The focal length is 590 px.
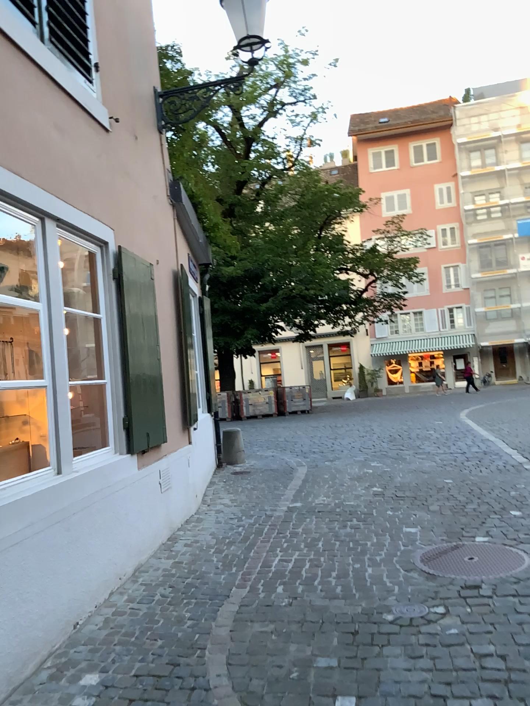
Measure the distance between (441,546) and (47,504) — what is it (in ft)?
8.44

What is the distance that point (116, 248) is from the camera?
4.23m

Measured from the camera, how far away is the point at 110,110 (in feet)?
14.3

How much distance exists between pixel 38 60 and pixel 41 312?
1.41 m

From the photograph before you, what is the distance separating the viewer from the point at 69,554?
3117mm

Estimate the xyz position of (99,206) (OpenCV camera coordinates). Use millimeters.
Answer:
(-1127, -950, 4023)

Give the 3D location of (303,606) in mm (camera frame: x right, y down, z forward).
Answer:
(221, 1449, 3250)

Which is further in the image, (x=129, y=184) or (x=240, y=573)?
(x=129, y=184)

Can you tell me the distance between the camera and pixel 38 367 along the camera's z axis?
3.35m

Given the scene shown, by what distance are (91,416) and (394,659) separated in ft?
7.33

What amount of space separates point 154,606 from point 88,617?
0.36m

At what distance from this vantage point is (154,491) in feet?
14.9

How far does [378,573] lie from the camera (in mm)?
3625

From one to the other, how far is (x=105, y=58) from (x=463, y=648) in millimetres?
4462

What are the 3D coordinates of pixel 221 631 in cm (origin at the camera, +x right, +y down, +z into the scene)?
(-22, 149, 305)

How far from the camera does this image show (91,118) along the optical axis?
400 centimetres

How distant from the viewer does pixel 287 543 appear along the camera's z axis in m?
4.35

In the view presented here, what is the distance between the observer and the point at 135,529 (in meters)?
4.11

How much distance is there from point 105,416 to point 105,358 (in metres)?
0.39
